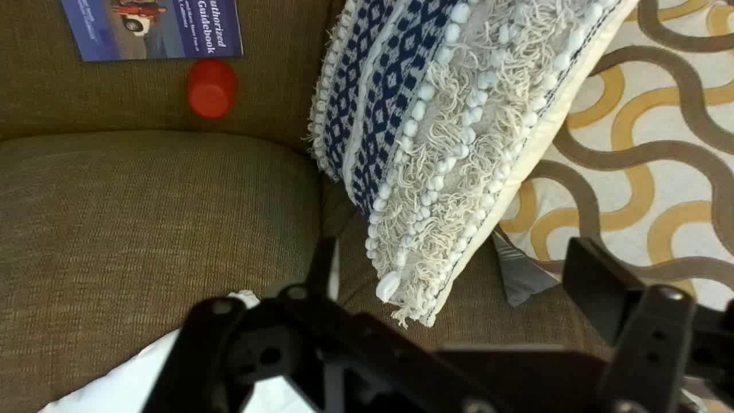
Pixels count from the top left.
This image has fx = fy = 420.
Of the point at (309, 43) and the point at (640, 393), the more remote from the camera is the point at (309, 43).
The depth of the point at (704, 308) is 4.6 inches.
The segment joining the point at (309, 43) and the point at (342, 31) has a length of 4.4 inches.
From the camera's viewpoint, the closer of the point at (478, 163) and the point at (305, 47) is the point at (478, 163).
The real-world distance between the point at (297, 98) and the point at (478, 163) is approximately 17.2 inches.
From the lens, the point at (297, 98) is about 28.6 inches away.
